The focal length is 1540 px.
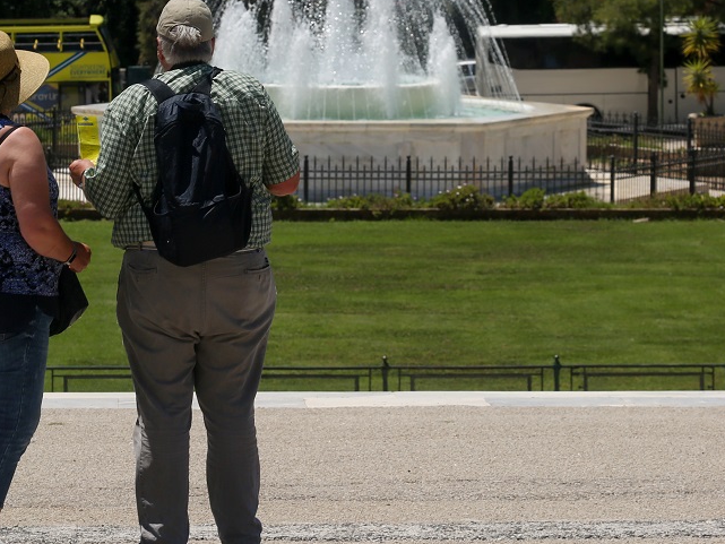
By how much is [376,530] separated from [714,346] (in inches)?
330

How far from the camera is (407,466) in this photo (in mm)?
5963

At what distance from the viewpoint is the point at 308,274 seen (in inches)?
659

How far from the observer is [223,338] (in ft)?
15.3

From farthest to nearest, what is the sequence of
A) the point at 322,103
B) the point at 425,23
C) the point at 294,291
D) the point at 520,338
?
1. the point at 425,23
2. the point at 322,103
3. the point at 294,291
4. the point at 520,338

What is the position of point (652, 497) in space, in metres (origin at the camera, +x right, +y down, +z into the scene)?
(1.04, 0.81, 5.55)

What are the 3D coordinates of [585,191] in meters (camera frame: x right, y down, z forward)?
(3.29, -1.19, 22.77)

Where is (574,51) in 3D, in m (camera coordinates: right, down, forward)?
(5.70, -5.95, 41.52)

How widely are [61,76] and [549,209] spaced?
21310mm

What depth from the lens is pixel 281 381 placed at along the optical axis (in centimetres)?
1096

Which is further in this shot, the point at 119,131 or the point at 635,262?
the point at 635,262

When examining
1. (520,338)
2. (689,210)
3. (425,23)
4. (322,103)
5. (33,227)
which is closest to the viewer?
(33,227)

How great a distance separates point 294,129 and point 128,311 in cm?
1858

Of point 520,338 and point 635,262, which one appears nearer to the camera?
point 520,338

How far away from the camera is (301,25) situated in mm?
28947

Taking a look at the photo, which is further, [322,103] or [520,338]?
[322,103]

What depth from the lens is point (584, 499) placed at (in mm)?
5517

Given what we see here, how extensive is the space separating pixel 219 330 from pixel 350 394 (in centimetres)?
287

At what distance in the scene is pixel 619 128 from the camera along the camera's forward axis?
3328 cm

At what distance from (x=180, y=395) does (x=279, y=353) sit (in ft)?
26.8

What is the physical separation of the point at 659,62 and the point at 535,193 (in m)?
20.0

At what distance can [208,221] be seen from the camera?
4.46 meters

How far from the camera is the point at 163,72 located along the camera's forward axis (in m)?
4.69
